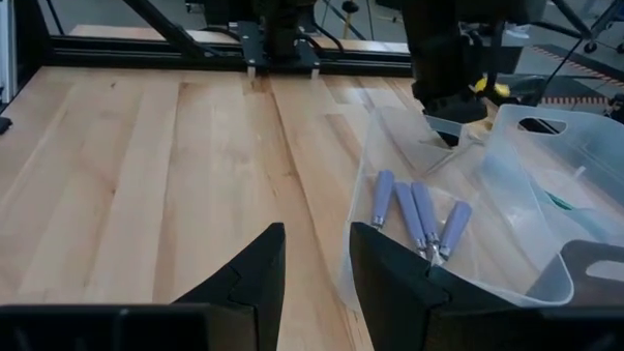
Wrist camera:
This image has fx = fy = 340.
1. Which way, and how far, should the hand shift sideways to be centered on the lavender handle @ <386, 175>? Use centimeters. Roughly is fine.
right: 10
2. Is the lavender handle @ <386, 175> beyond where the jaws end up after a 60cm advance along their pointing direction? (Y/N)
N
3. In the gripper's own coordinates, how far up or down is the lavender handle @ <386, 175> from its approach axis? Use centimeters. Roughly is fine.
down: 7
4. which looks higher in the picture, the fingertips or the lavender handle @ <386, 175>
the lavender handle @ <386, 175>
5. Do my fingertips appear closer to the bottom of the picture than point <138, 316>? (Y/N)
N
